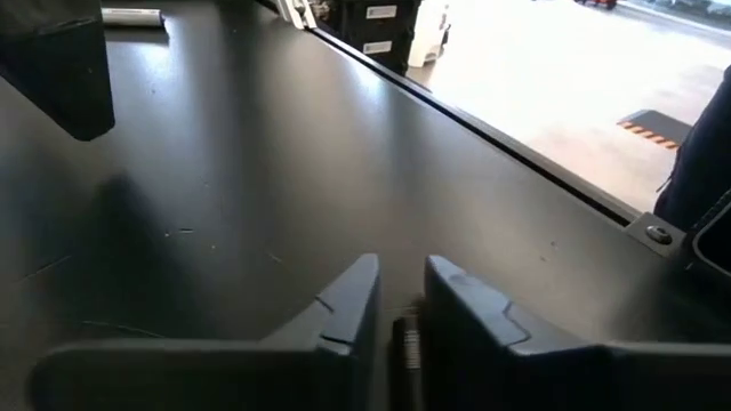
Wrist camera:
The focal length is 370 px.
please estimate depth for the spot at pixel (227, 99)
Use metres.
It's roughly 0.202 m from the lens.

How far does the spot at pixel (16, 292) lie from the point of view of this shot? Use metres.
Depth: 0.111 m.

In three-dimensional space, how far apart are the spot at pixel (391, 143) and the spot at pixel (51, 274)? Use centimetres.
14.5 cm or so.

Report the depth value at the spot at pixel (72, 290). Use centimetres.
11.3 cm or so.

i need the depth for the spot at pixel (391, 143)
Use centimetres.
Maybe 19.0 cm.

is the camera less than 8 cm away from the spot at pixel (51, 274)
Nope.

